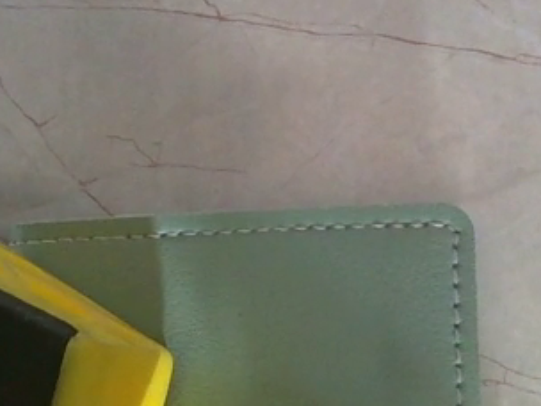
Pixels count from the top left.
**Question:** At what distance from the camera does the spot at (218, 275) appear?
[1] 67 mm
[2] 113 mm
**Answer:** 2

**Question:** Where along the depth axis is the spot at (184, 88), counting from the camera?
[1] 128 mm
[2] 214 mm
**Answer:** 1

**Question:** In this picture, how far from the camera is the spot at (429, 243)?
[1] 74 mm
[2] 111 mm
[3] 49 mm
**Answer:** 2

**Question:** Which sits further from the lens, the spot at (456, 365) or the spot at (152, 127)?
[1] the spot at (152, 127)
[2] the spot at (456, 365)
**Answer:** 1

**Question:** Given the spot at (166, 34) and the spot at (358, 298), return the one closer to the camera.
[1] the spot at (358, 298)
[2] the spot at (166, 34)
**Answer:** 1

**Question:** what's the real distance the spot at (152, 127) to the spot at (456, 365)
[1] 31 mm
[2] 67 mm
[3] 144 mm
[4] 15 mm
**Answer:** 2

